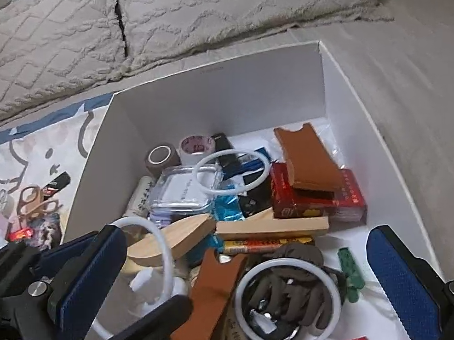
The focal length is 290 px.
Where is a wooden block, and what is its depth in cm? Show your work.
Position in the image: (267, 227)
Edge pixels: (217, 226), (328, 222)
Span in the image = sqrt((328 - 217)**2 + (226 - 222)**2) = 111 px
Actual span ~ 9.7 cm
Depth = focal length * actual span / span in the image = 290 * 9.7 / 111 = 25.3 cm
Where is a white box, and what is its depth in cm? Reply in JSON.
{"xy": [282, 86], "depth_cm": 33.4}
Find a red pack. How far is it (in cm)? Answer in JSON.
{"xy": [346, 204], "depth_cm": 24.1}
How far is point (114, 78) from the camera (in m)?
0.620
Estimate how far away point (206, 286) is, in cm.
20.9
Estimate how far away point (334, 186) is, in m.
0.236
